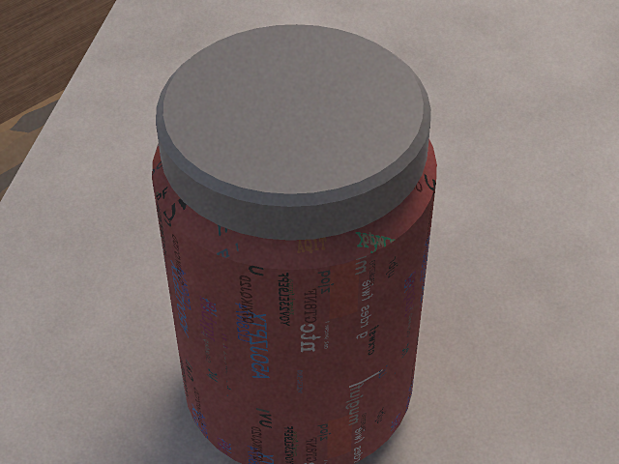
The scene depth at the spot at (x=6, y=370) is 352 millimeters.
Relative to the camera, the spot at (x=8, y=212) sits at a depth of 401 millimeters.
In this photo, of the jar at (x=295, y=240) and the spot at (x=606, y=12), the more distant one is the spot at (x=606, y=12).
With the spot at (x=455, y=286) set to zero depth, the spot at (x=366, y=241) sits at -122 millimeters.
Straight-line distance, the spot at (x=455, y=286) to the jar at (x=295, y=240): 137 millimeters.
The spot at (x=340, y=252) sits 251 millimeters from the camera.
